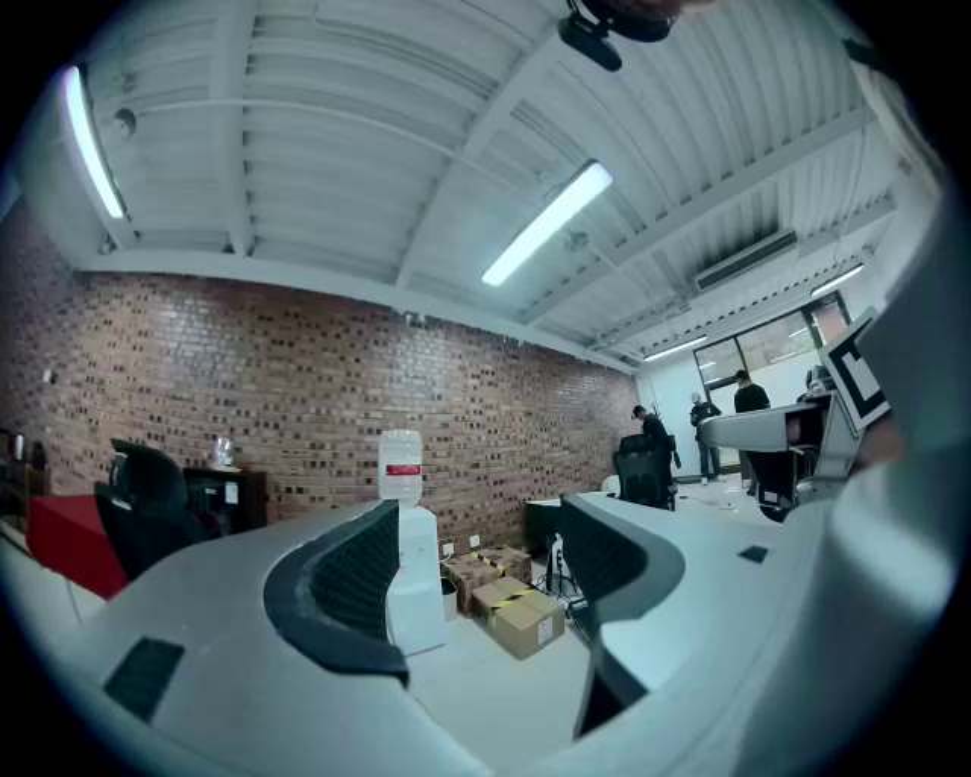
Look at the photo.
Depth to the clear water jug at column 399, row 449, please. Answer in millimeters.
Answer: Approximately 1172 millimeters.
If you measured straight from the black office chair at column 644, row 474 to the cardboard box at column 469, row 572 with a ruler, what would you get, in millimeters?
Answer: About 1880 millimeters, straight-line.
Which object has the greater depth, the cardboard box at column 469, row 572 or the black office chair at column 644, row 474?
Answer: The black office chair, it's more distant.
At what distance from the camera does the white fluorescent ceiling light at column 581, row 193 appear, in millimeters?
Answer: I'd estimate 1028 millimeters.
